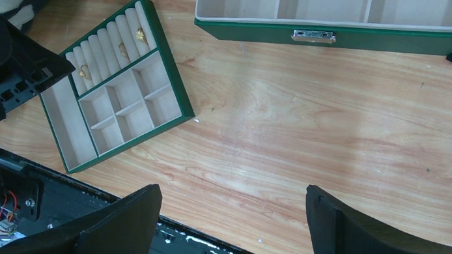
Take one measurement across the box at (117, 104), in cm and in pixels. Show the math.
True size ≈ 16.0 cm
Edge pixels: (85, 35), (136, 144)
Size in the image = sqrt((136 - 85)^2 + (144 - 35)^2) = 120 px
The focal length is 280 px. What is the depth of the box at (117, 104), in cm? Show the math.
Distance from the camera = focal length * true size / size in the image = 280 * 16.0 / 120 = 37.3 cm
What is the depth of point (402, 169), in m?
0.273
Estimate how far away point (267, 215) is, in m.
0.328
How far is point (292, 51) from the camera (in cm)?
29.7
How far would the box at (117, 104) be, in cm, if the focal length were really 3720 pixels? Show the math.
Distance from the camera = focal length * true size / size in the image = 3720 * 16.0 / 120 = 496.0 cm
